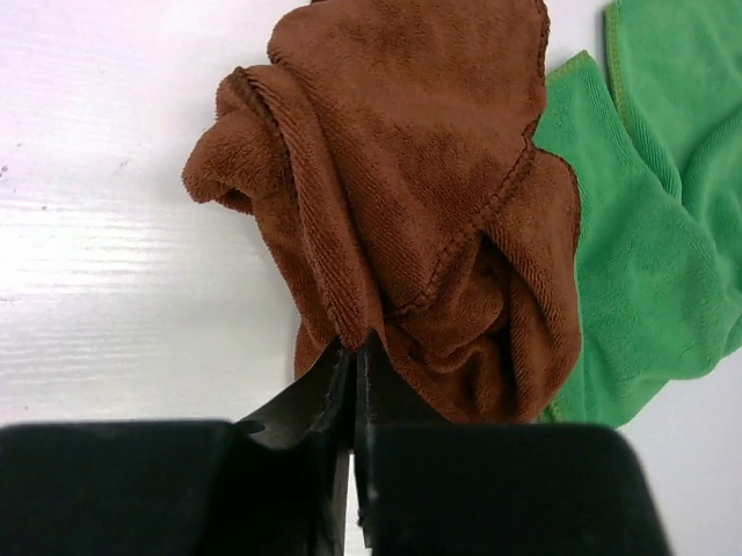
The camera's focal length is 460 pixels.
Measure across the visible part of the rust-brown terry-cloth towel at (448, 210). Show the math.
Actual span ≈ 14.8 cm
Opposite edges: (242, 210), (579, 210)
Apparent span = 579 − 242 = 337 px
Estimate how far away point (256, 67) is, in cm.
14.6
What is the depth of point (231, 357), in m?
0.213
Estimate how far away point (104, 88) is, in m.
0.191
